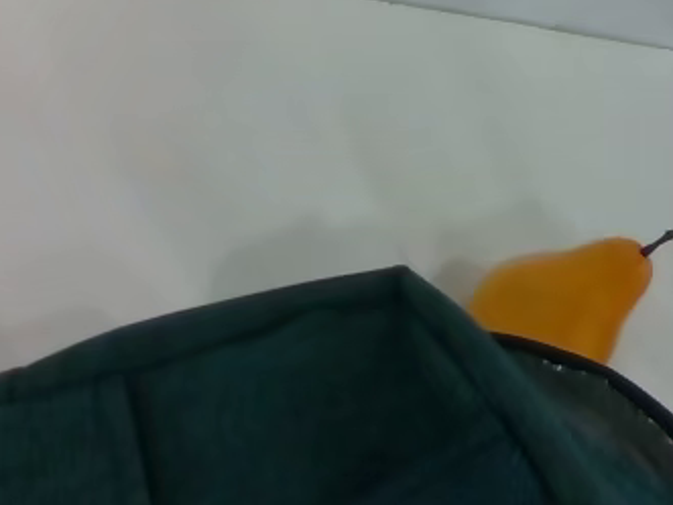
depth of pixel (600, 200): 72.6 centimetres.
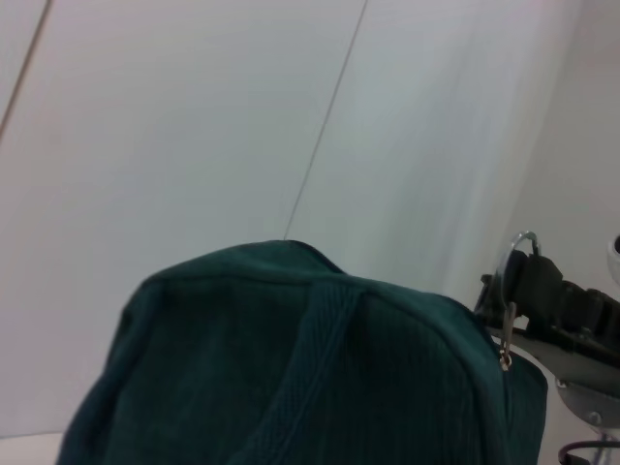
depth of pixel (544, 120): 151.3 centimetres.
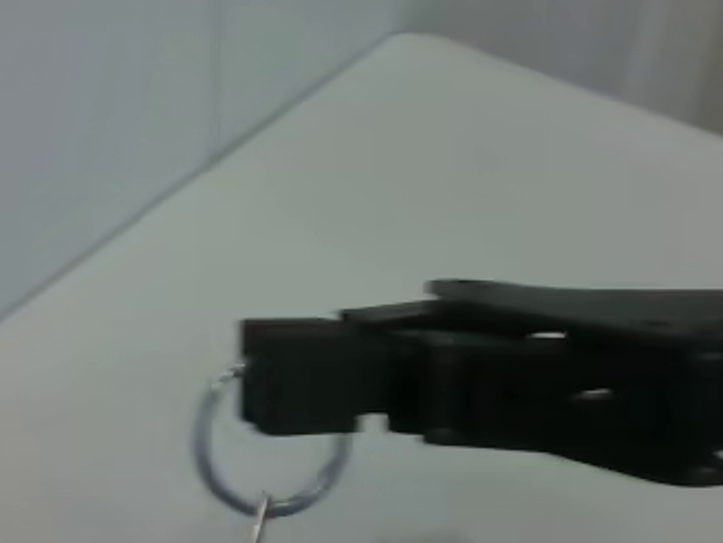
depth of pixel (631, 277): 64.9 centimetres.
